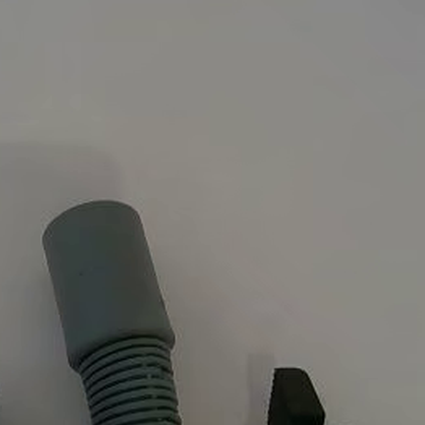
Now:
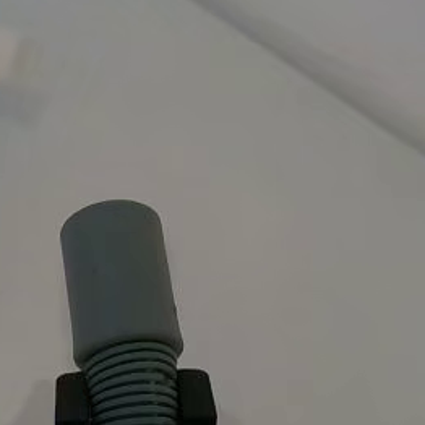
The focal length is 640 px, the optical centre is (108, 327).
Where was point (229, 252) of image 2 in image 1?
[36, 84]
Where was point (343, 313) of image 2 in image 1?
[207, 118]
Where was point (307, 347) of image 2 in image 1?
[174, 176]
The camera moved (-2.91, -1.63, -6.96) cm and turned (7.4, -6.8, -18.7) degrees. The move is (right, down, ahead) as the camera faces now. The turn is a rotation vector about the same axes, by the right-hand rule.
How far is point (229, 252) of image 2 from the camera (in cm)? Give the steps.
Match in image 1: (36, 84)
Lens distortion: small
Without the rotation = (36, 84) rotated by (-7.4, 6.8, 18.7) degrees = (178, 176)
Shift in y = 176 - 252 = -76 px
Pixels from centre = 176 - 327 = -151 px
Depth = (focal length * move down - pixels from centre * move ahead) / shift = (640 * (-1.63) - (-151) * (-6.96)) / (-76) = (-1043.2 - 1050.96) / (-76) = -2094.16 / (-76) = 27.6 cm
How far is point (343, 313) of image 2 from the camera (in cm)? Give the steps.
Match in image 1: (207, 118)
Lens distortion: small
Without the rotation = (207, 118) rotated by (-7.4, 6.8, 18.7) degrees = (331, 254)
Shift in y = 254 - 313 = -59 px
Pixels from centre = 254 - 327 = -73 px
Depth = (focal length * move down - pixels from centre * move ahead) / shift = (640 * (-1.63) - (-73) * (-6.96)) / (-59) = (-1043.2 - 508.08) / (-59) = -1551.28 / (-59) = 26.3 cm
